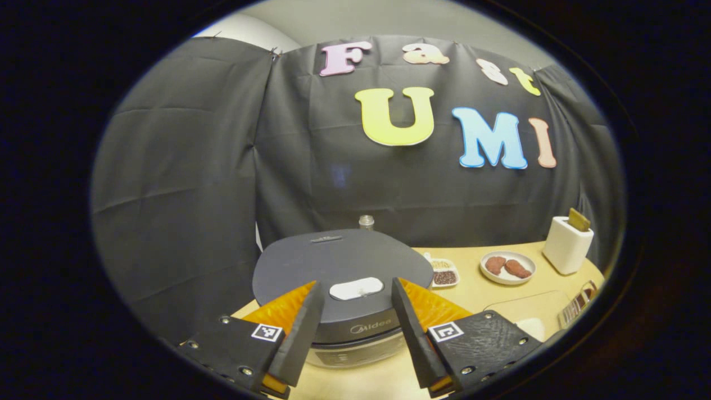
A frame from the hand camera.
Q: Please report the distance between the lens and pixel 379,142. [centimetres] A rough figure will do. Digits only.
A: 69
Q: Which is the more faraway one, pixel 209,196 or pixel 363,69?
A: pixel 363,69
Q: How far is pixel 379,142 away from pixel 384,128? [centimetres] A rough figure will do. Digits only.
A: 7
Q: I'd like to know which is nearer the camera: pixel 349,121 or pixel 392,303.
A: pixel 392,303
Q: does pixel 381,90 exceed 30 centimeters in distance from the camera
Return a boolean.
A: true
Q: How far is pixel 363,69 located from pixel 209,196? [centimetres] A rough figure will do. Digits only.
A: 98
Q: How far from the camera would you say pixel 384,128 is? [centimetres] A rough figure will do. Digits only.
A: 68
